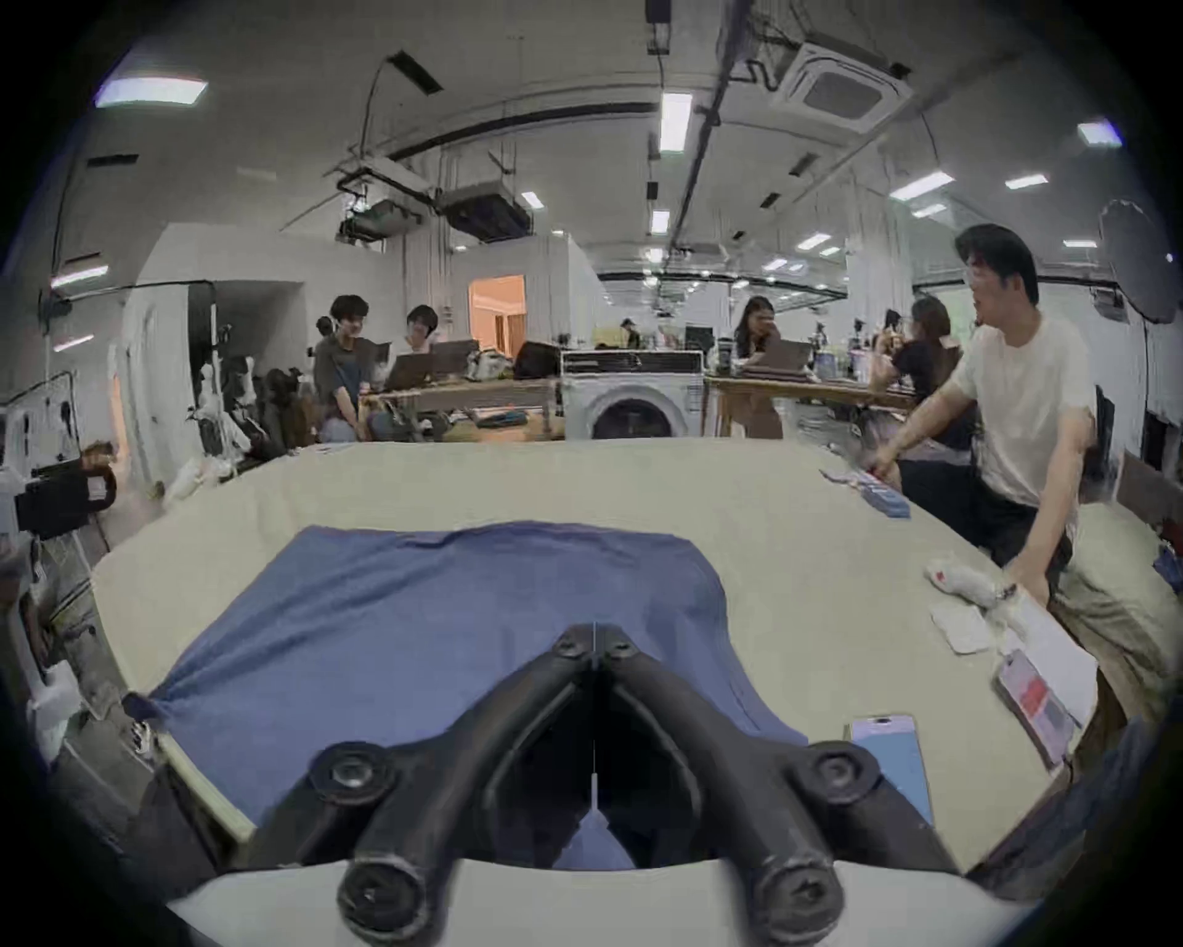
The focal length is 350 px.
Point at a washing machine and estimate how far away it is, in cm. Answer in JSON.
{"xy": [618, 393], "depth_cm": 142.0}
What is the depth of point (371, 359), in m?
1.74
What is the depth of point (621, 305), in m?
7.38
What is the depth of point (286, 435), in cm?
346.6
